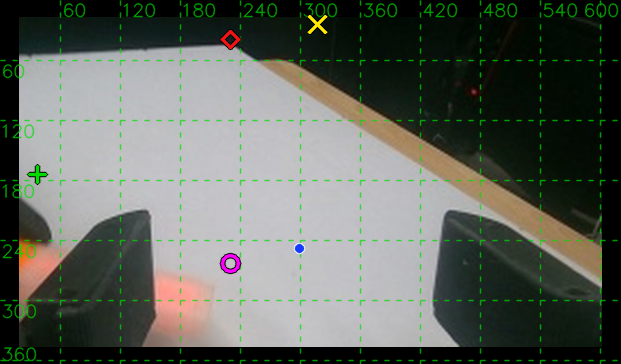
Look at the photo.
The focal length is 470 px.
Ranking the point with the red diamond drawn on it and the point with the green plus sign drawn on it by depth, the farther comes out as the point with the red diamond drawn on it.
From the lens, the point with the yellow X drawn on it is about 144.4 centimeters away.
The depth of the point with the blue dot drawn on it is 30.4 centimeters.
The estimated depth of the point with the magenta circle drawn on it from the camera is 27.3 centimeters.
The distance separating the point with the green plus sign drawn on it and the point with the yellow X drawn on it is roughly 125.8 centimeters.
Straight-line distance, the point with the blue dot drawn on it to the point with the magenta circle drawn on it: 5.1 centimeters.
